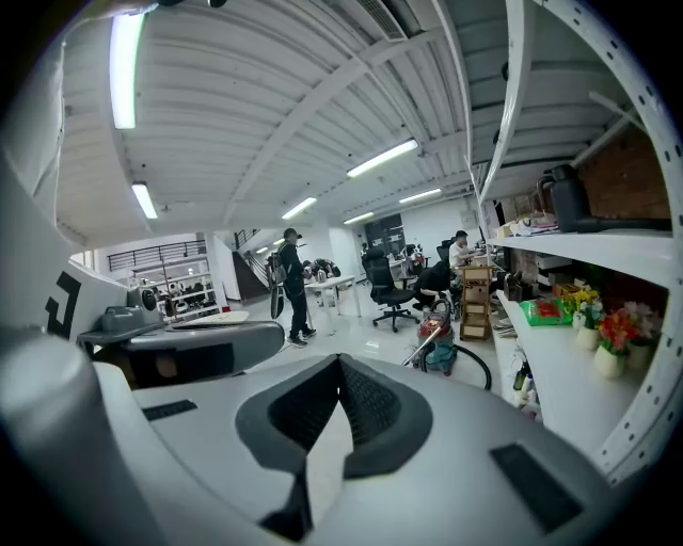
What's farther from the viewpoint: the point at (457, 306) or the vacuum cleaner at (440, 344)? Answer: point at (457, 306)
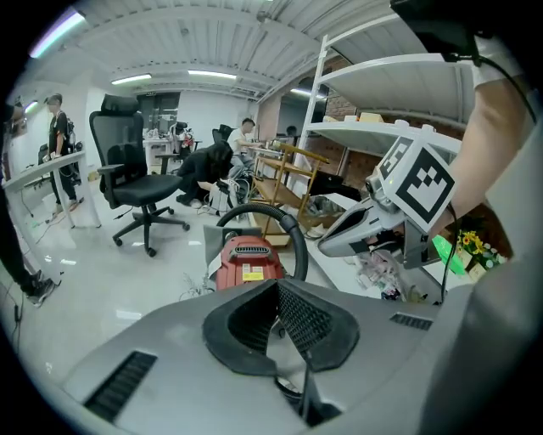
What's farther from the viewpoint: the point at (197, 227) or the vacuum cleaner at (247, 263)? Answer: point at (197, 227)
